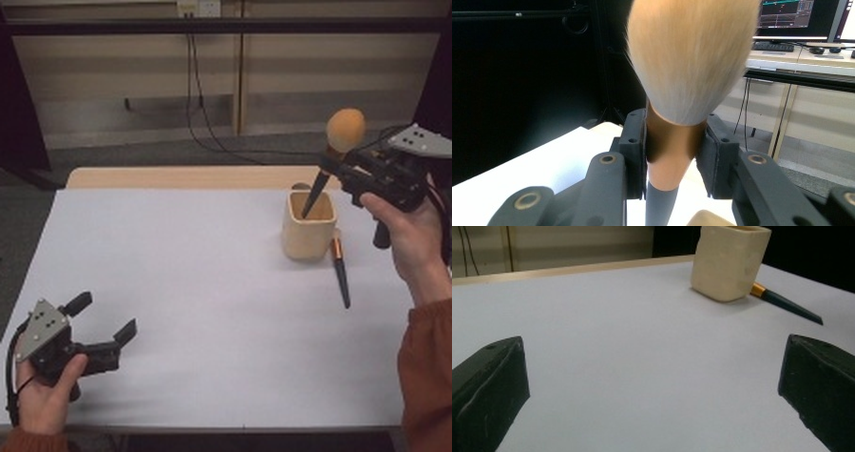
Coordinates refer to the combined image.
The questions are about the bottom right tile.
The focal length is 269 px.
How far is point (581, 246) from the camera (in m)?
1.64
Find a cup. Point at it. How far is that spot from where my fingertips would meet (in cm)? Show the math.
Where the fingertips would meet: at (651, 344), depth ≈ 11.2 cm
Cup: at (728, 261), depth ≈ 37.5 cm
Forward = object depth − fingertip depth = 37.5 − 11.2 = 26.3 cm
Right of the fingertips ≈ 13.4 cm
Down from the fingertips ≈ -10.1 cm
Straight-line distance = √(forward² + right² + down²) = √(26.3² + 13.4² + (-10.1)²) = 31.2 cm
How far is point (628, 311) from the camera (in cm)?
35.5
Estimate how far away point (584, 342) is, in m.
0.28
